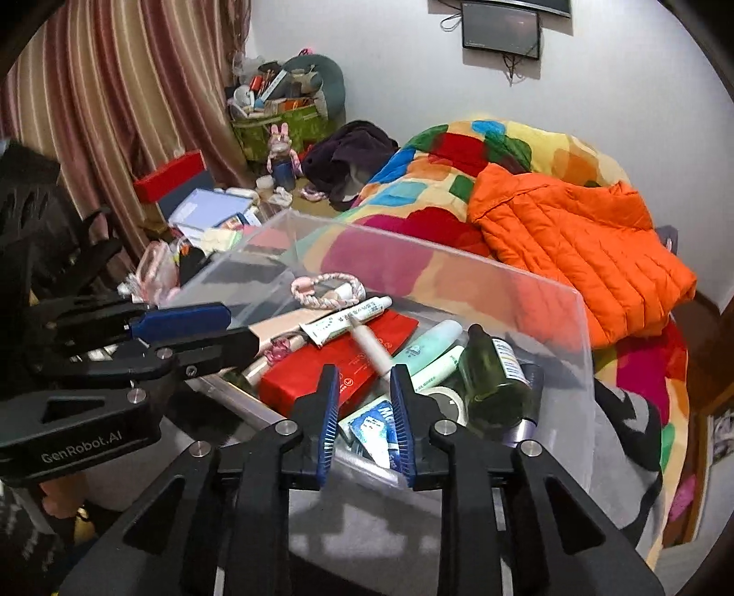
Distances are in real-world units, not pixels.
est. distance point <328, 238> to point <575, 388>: 0.22 metres
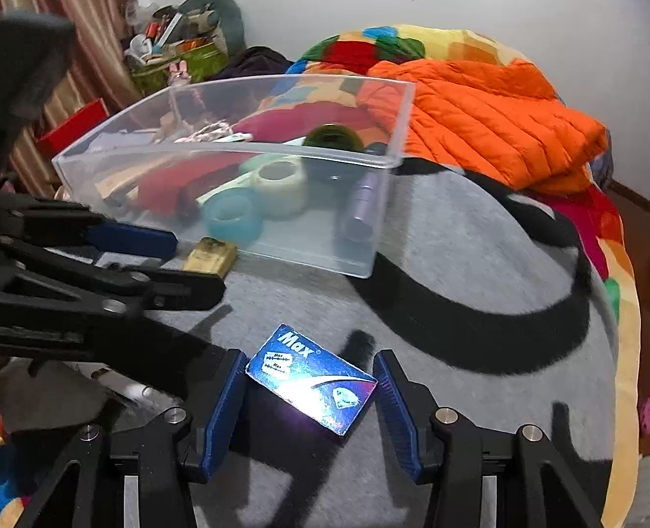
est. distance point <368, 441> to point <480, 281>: 0.11 metres
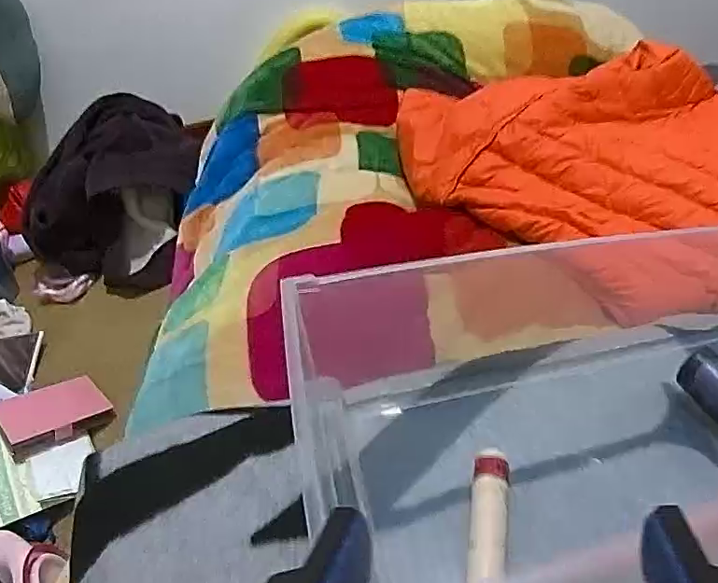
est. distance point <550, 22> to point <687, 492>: 0.80 metres
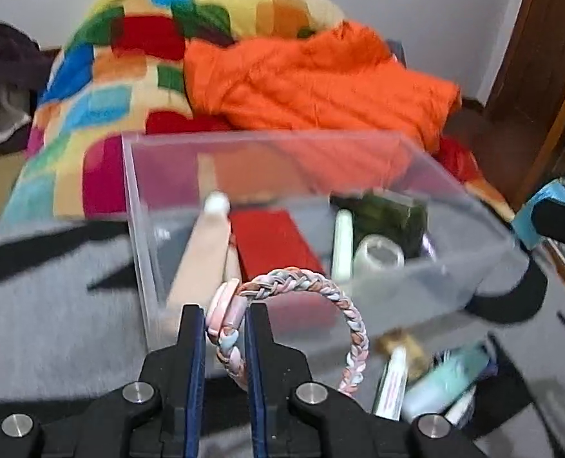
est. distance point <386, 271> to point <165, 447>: 0.17 metres
